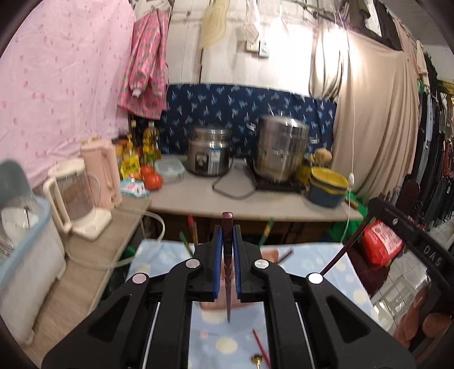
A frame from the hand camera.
Give a pixel on any counter, and its distance along the optical axis in centimetres. (199, 199), 75.5 cm
Point to a yellow-and-blue basin. (326, 184)
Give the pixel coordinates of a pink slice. Can't see any pink slice.
